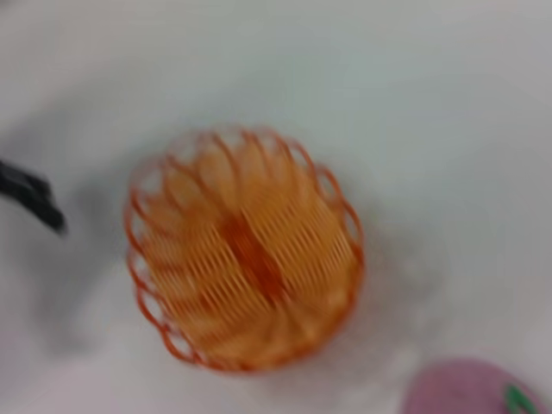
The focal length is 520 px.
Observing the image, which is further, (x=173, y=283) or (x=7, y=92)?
(x=7, y=92)

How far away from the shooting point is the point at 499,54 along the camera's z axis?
1.141 feet

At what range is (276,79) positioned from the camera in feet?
1.328

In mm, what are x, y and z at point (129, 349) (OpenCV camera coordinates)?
(-89, 83, 308)

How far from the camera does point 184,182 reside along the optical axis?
0.333m

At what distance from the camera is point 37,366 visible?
0.321 m

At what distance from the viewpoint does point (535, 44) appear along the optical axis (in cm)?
34.3

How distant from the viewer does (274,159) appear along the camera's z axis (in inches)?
12.59

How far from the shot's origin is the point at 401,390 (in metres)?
0.252

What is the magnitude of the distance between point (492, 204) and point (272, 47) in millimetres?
227

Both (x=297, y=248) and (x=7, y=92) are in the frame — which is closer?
(x=297, y=248)

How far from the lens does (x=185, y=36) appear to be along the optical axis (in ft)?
1.569

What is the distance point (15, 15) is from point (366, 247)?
0.537m

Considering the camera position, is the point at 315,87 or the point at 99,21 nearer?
the point at 315,87

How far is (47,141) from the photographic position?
45.1cm

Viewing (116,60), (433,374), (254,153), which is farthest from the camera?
(116,60)

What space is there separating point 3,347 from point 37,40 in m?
0.359

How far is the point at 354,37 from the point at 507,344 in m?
0.255

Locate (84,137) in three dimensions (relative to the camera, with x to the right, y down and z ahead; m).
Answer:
(-0.164, -0.059, 0.437)

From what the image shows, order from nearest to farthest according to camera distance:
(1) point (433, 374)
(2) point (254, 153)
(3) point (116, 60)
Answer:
(1) point (433, 374) → (2) point (254, 153) → (3) point (116, 60)

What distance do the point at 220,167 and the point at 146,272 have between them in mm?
82

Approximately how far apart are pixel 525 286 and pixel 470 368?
0.050m

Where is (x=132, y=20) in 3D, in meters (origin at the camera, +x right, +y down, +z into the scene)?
(-0.148, -0.187, 0.524)
